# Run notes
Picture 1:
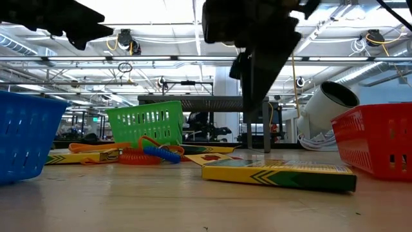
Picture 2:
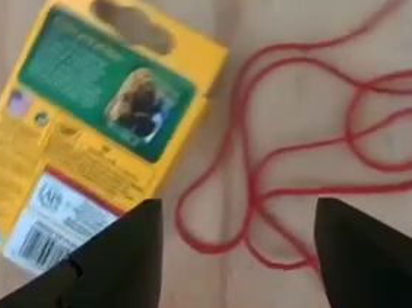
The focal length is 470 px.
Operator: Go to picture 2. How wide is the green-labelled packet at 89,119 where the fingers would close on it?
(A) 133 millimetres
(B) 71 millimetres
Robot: B
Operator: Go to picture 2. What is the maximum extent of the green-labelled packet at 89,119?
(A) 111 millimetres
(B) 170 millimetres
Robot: A
